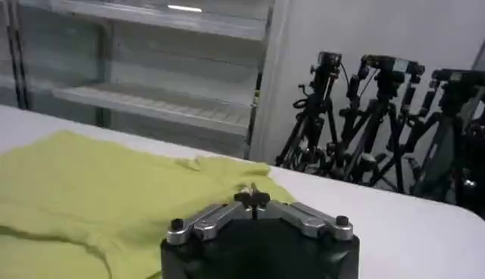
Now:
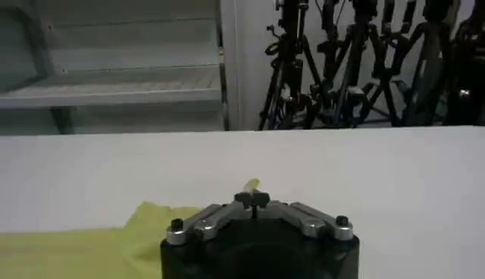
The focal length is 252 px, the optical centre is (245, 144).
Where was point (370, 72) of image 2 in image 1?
[385, 144]
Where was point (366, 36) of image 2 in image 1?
[385, 112]
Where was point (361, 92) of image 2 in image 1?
[374, 160]
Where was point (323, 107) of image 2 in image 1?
[336, 165]
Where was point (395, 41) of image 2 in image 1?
[412, 122]
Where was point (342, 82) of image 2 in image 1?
[356, 146]
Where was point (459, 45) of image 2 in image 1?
[468, 138]
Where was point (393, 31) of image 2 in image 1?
[411, 113]
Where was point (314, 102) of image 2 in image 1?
[327, 159]
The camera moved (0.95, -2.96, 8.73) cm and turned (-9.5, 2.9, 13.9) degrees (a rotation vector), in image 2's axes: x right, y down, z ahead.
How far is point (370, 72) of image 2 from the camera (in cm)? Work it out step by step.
In image 1: (385, 144)
Lens distortion: small
With the camera's turn undone = (385, 144) rotated by (9.5, -2.9, -13.9) degrees = (363, 70)
Disparity in x = 363 - 370 = -7 px, too small to triangulate
Depth ≈ 110.5 cm
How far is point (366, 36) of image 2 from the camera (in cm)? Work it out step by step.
In image 1: (385, 112)
Lens distortion: small
With the camera's turn undone = (385, 112) rotated by (9.5, -2.9, -13.9) degrees = (358, 38)
Disparity in x = 358 - 366 = -8 px, too small to triangulate
Depth ≈ 94.3 cm
